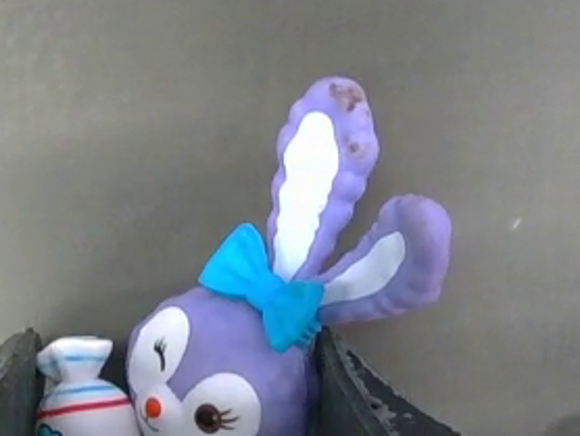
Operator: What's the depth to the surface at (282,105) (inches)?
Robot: It's 6in away.
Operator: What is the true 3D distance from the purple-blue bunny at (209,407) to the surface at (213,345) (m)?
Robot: I'd say 0.01m.
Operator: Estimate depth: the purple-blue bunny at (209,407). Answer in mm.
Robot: Roughly 124mm from the viewpoint.
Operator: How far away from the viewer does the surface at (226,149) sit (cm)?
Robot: 15cm, roughly.
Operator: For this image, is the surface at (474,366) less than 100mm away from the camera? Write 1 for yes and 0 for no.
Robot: 0
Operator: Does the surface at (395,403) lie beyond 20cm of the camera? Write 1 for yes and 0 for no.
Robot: 0
